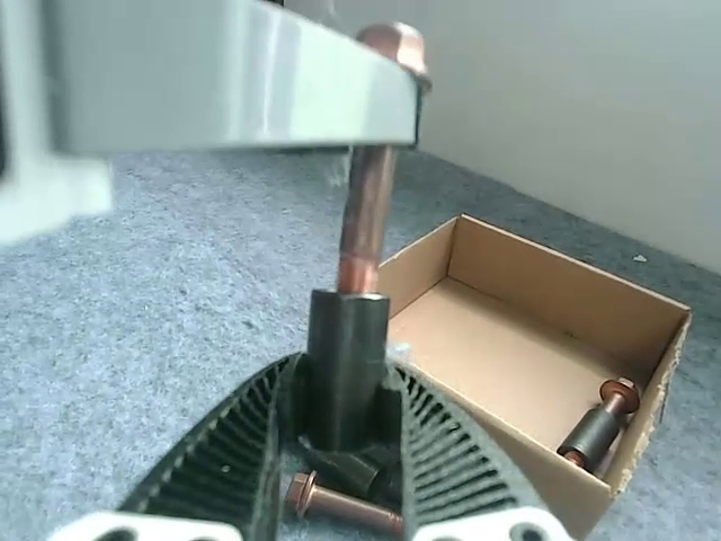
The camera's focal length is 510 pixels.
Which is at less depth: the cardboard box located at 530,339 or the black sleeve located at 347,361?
The black sleeve, by the look of it.
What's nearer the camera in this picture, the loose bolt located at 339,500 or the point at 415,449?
The point at 415,449 is in front.
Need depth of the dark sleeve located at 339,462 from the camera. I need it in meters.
0.228 m.
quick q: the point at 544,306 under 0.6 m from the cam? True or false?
true
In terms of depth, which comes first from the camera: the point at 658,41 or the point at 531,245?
That's the point at 531,245.
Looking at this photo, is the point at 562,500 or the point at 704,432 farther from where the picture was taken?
Probably the point at 704,432.
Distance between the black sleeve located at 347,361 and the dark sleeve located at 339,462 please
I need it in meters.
Estimated: 0.141 m.
